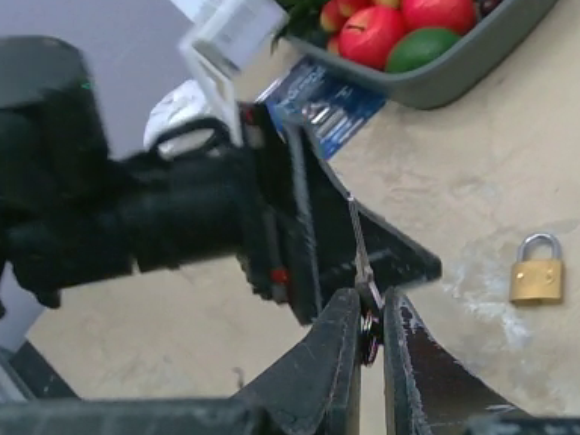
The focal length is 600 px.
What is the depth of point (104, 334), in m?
0.647
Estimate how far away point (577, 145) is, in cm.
48.2
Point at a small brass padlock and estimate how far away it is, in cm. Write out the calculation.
Pixel: (536, 278)
Edge pixels: (512, 268), (562, 268)
Apparent span = 562 − 512 = 50 px
Physical span ≈ 3.5 cm
Distance = focal length × physical span ÷ apparent span = 600 × 3.5 ÷ 50 = 42.0 cm
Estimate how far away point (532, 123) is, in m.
0.521
